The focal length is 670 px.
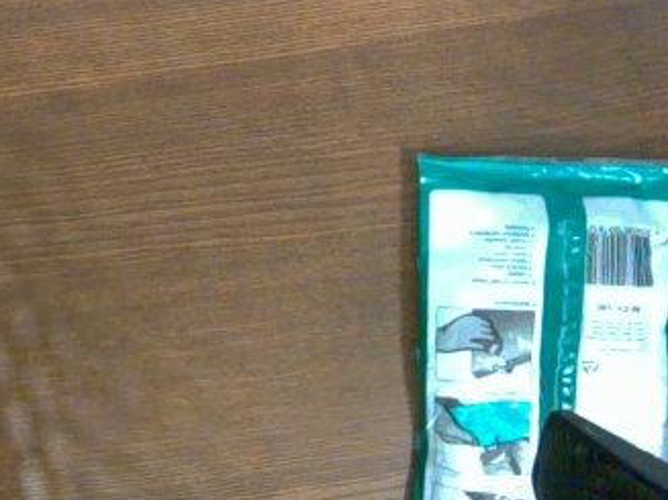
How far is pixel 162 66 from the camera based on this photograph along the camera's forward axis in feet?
1.202

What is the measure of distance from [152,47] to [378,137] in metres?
0.139

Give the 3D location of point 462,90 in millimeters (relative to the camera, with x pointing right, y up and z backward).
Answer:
(70, 89, -385)

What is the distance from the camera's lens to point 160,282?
36.7 centimetres

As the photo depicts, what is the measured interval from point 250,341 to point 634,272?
0.676ft

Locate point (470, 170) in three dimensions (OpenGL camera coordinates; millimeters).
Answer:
(72, 44, -376)

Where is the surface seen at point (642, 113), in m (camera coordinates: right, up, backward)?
(0.167, 0.076, -0.396)

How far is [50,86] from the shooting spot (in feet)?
1.178

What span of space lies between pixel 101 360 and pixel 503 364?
21.8 cm

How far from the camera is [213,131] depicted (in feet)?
1.214

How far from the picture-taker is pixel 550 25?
0.390 meters

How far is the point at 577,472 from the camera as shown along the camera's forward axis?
0.307ft

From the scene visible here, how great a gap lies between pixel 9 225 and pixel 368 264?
207 millimetres

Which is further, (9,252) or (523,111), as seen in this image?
(523,111)

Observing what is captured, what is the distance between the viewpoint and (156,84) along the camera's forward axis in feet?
1.201

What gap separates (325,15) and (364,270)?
146mm

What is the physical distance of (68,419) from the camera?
1.187 feet

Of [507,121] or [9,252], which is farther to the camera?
[507,121]

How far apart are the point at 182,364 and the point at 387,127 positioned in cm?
17.6

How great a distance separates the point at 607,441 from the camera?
93 mm
